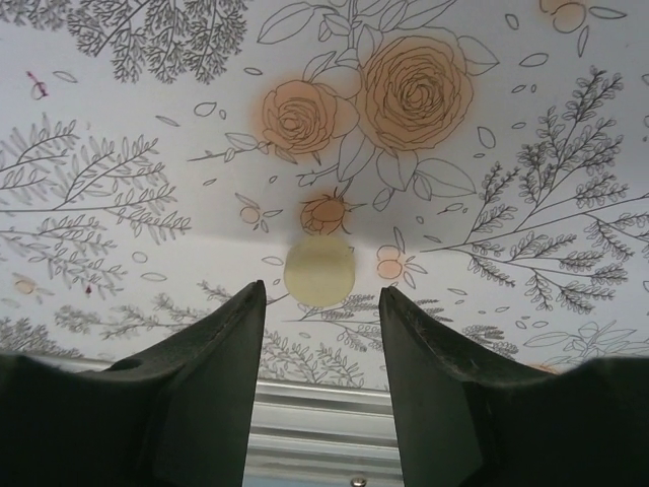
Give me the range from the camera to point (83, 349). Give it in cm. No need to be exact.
around 21 cm

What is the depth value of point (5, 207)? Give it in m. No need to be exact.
around 0.17 m

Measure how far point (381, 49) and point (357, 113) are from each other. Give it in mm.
around 22 mm

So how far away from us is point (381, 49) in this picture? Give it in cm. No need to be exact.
around 13 cm

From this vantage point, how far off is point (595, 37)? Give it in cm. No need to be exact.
around 13 cm

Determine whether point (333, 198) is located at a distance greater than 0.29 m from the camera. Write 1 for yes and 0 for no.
0

